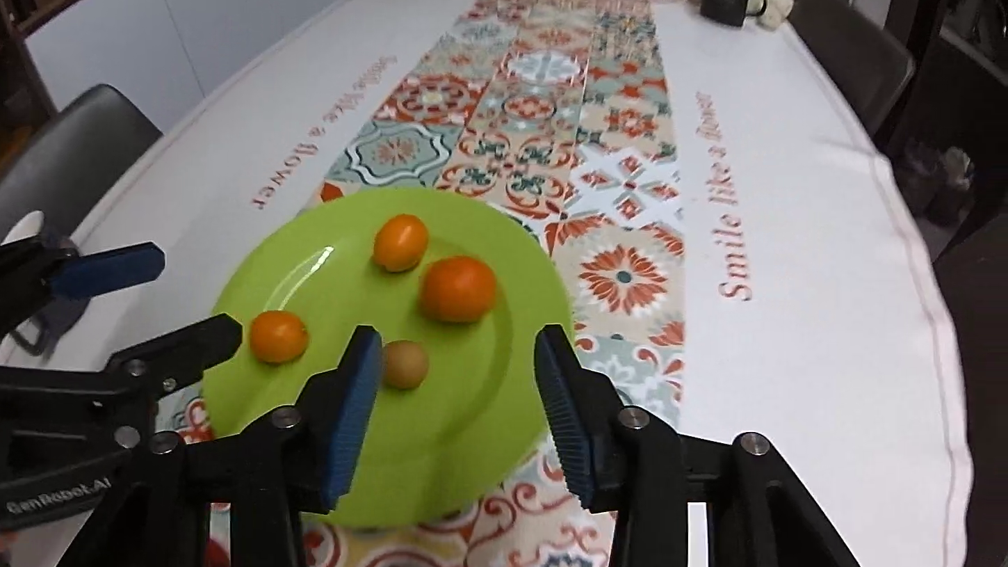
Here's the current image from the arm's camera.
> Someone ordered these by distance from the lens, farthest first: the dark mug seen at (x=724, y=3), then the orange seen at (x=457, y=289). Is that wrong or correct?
correct
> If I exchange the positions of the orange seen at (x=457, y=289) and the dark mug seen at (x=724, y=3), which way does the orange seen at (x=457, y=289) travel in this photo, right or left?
right
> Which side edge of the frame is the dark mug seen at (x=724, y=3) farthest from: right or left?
left
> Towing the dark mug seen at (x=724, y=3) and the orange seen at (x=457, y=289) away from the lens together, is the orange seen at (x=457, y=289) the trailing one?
yes
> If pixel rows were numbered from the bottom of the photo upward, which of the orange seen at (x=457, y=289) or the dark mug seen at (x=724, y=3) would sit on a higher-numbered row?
the dark mug
